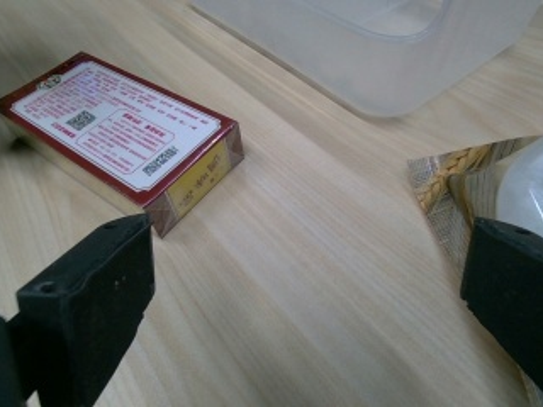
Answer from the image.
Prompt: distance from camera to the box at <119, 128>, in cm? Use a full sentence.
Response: From where the picture was taken, the box at <119, 128> is about 16.8 cm away.

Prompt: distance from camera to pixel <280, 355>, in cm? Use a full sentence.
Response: From where the picture was taken, pixel <280, 355> is about 12.8 cm away.

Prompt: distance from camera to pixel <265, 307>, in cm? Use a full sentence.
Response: From where the picture was taken, pixel <265, 307> is about 13.9 cm away.

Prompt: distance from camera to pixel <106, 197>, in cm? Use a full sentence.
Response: From where the picture was taken, pixel <106, 197> is about 16.8 cm away.

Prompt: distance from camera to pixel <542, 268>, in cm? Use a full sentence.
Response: From where the picture was taken, pixel <542, 268> is about 7.0 cm away.

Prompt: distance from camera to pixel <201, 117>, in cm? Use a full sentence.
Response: From where the picture was taken, pixel <201, 117> is about 16.9 cm away.

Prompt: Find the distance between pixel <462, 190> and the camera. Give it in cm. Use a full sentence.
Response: Pixel <462, 190> appears at a camera distance of 14.9 cm.

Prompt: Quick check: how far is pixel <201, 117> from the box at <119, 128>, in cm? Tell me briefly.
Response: Straight-line distance, pixel <201, 117> to the box at <119, 128>: 3.8 cm.

